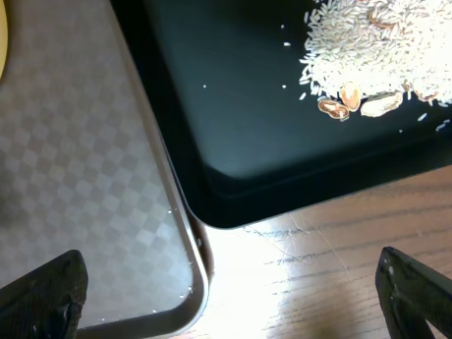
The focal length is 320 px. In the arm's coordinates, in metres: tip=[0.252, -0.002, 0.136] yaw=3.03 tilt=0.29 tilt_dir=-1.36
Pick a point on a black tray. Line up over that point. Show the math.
Black tray: at (268, 158)
Spot straight below the gripper: (245, 178)
Offset right in the picture ≈ 0.017 m
Offset up in the picture ≈ 0.015 m
Picture right, in the arm's axes = (cos(yaw), sin(yaw)) = (cos(3.03), sin(3.03)) = (-0.994, 0.111)
Picture up, in the arm's axes = (-sin(yaw), cos(yaw)) = (-0.111, -0.994)
Move = offset right · picture right + offset up · picture up = 0.017 · (-0.994, 0.111) + 0.015 · (-0.111, -0.994) = (-0.019, -0.013) m
New position = tip + move = (0.252, -0.002) + (-0.019, -0.013) = (0.233, -0.015) m
Length of the move = √((-0.019)² + (-0.013)²) = 0.023 m
Lined up to begin with (within 0.02 m)? 0.023 ≥ 0.02, so no
